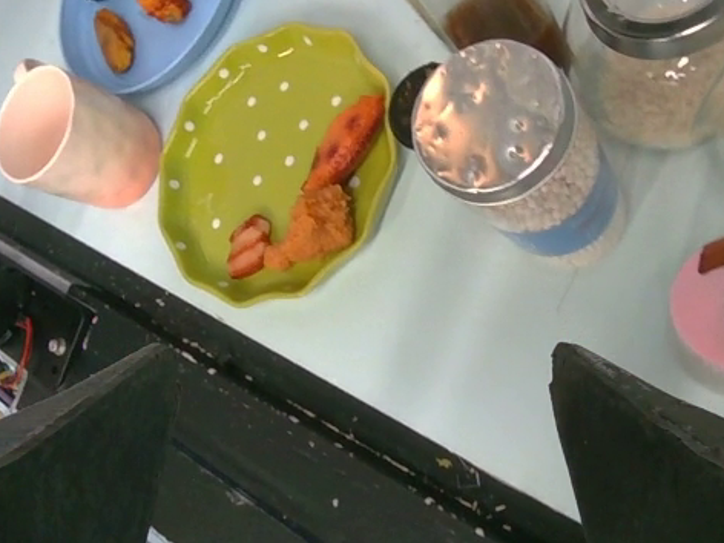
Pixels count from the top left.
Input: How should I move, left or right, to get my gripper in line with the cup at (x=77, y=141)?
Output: Easy: left.
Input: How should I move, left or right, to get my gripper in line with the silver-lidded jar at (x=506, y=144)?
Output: Easy: right.
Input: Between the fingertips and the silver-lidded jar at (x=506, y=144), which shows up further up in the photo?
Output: The silver-lidded jar at (x=506, y=144) is further up in the photo.
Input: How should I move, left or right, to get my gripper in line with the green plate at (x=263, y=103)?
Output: Easy: left.
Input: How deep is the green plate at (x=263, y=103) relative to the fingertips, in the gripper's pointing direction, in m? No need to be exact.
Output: Roughly 0.31 metres ahead of the tips.
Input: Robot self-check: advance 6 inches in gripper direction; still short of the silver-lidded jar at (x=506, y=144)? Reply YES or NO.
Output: NO.
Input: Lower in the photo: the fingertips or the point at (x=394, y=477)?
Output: In the photo, the point at (x=394, y=477) appears lower than the fingertips.
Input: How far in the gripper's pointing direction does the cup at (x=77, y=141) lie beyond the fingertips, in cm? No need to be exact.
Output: Around 28 centimetres forward.
